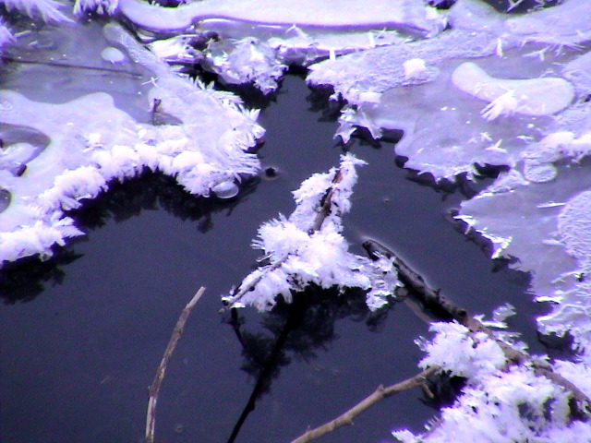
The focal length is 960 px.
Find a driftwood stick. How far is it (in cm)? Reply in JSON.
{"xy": [325, 204], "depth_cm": 121.9}
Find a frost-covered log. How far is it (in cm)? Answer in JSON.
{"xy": [314, 248], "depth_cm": 114.9}
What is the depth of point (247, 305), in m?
1.152
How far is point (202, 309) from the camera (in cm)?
116.4
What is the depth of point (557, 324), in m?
1.137
